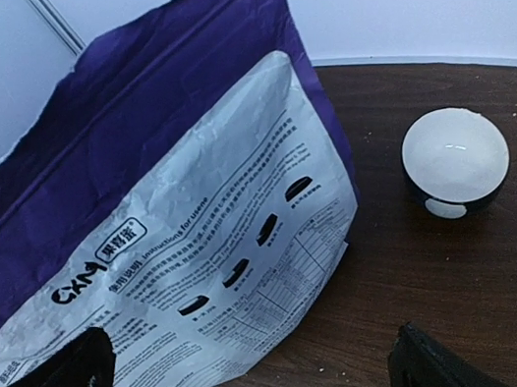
left or right from the jaws to the small white bowl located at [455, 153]	Right
